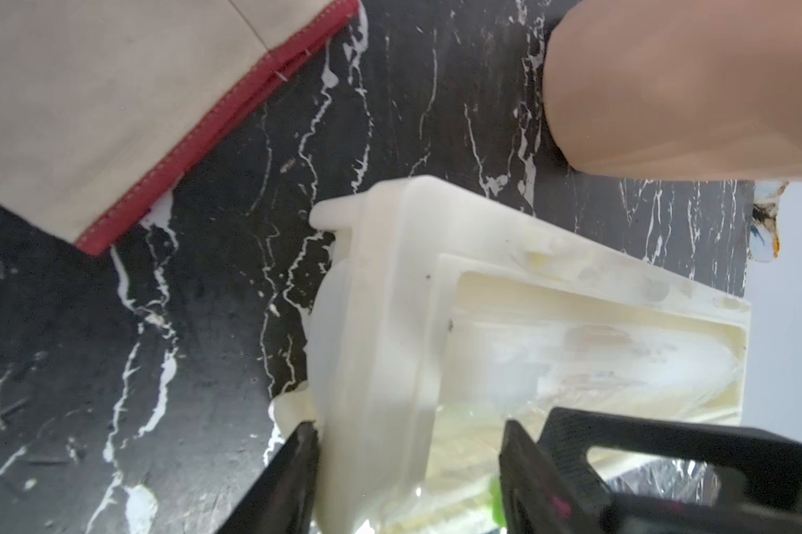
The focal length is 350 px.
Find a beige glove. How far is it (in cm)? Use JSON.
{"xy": [82, 70], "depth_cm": 9.9}
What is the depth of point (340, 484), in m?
0.08
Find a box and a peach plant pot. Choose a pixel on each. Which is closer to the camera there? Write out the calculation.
Box: at (399, 289), depth ≈ 8.1 cm
Peach plant pot: at (683, 60), depth ≈ 15.6 cm
Comparison: 8.1 < 15.6
Answer: box
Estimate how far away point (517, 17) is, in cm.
21.5
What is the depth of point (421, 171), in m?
0.18
